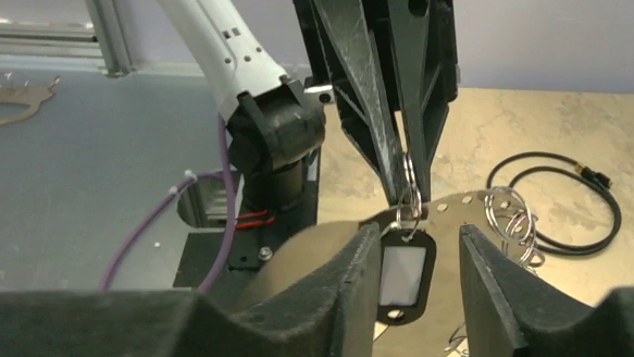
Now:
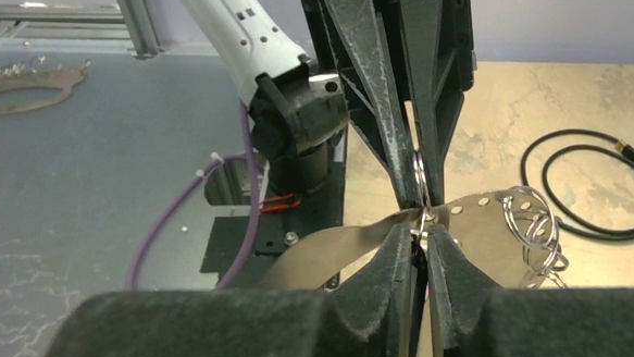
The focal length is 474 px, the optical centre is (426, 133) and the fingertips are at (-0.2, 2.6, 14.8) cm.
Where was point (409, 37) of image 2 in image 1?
[399, 52]
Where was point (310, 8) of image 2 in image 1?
[307, 25]
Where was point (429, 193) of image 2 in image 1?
[418, 191]
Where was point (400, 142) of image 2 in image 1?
[391, 147]
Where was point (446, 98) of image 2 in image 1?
[432, 108]
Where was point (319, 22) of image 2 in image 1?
[314, 38]
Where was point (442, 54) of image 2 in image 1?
[428, 68]
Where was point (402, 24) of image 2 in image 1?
[393, 41]
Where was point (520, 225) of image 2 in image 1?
[500, 222]
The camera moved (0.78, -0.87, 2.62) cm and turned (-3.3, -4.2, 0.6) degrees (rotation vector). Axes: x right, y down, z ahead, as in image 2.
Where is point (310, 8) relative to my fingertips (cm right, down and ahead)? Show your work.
In image 1: (307, 25)
Lens distortion: small
Corrected for the turn = (307, 25) rotated by (3.3, 4.2, -0.6) degrees = (341, -1)
Shift in x = 341 - 310 = 31 px
Pixels from centre = 341 - 426 = -85 px
Depth = (focal length × move right - pixels from centre × move ahead) / shift = (474 × 0.78 - (-85) × 2.62) / 31 = (369.72 - (-222.7)) / 31 = 592.42 / 31 = 19.1 cm
Right of the camera = (x - centre x) × depth / focal length = (310 - 426) × 19.1 / 474 = -4.7 cm
Down from the camera = (y - centre y) × depth / focal length = (8 - 133) × 19.1 / 474 = -5.0 cm
From the fingertips = (right, down, depth) - fingertips = (-4.7, -5.0, 19.1) - (-0.2, 2.6, 14.8) = (-4.5, -7.6, 4.3) cm
Between the fingers? no
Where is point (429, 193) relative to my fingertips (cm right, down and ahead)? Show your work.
In image 1: (418, 191)
Lens distortion: small
Corrected for the turn = (418, 191) rotated by (3.3, 4.2, -0.6) degrees = (453, 163)
Shift in y = 163 - 193 = -30 px
Pixels from centre = 163 - 133 = 30 px
Depth = (focal length × move down - pixels from centre × move ahead) / shift = (474 × (-0.87) - 30 × 2.62) / (-30) = (-412.38 - 78.6) / (-30) = -490.98 / (-30) = 16.4 cm
Right of the camera = (x - centre x) × depth / focal length = (429 - 426) × 16.4 / 474 = 0.1 cm
Down from the camera = (y - centre y) × depth / focal length = (193 - 133) × 16.4 / 474 = 2.1 cm
From the fingertips = (right, down, depth) - fingertips = (0.1, 2.1, 16.4) - (-0.2, 2.6, 14.8) = (0.3, -0.5, 1.6) cm
Between the fingers? maybe
